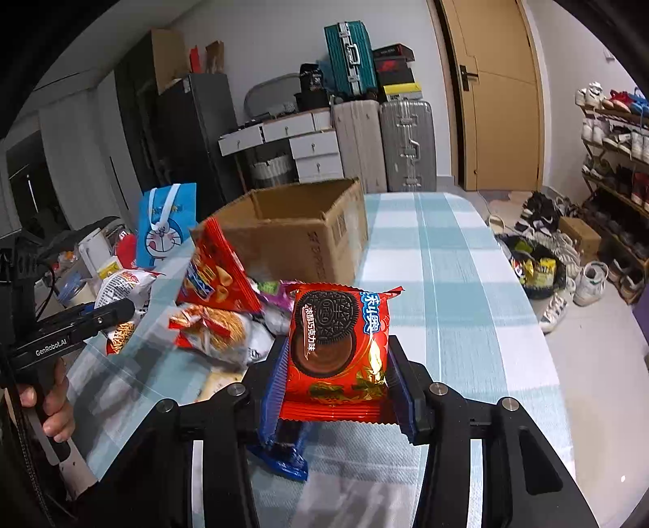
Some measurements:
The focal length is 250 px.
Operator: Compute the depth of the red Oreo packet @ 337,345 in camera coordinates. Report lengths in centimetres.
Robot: around 11.1 centimeters
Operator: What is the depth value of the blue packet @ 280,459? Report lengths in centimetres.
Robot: around 13.4 centimeters
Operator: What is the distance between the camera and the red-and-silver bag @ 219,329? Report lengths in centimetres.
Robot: around 18.2 centimeters
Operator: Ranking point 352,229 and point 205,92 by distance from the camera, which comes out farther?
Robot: point 205,92
